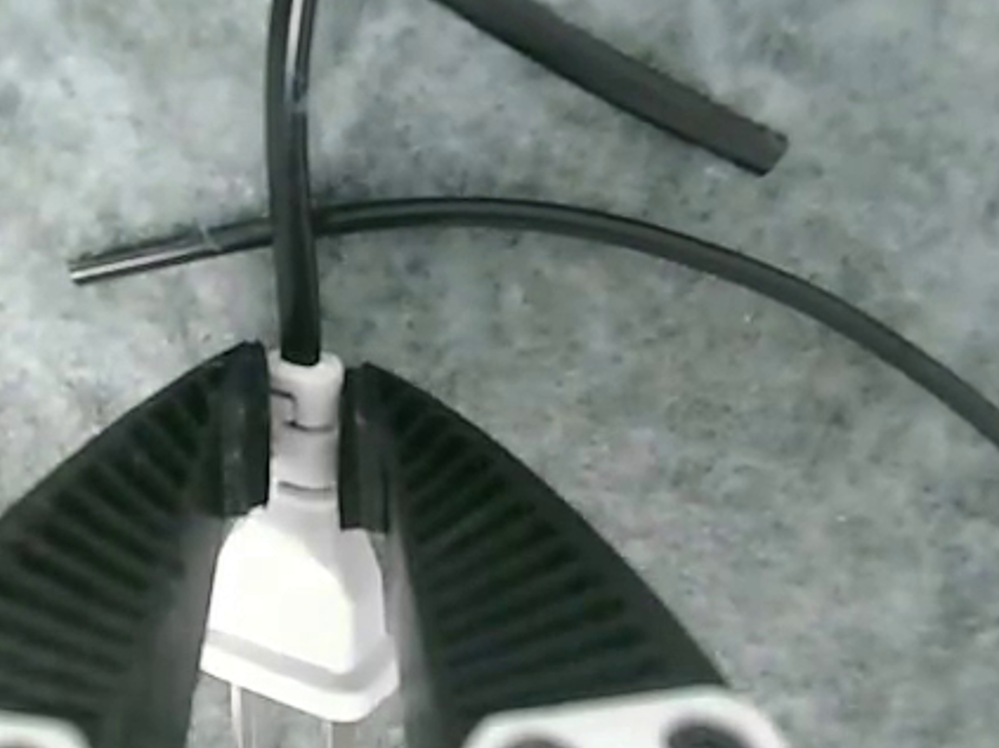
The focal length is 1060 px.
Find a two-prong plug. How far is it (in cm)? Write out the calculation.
Position in the image: (303, 598)
Opposite edges: (299, 366), (299, 711)
Apparent span = 711 - 366 = 345 px
Actual span ≈ 4.3 cm
Depth = focal length * actual span / apparent span = 1060 * 4.3 / 345 = 13.2 cm
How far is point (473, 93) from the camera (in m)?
0.117
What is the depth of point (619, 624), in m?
0.084
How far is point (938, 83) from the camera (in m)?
0.118
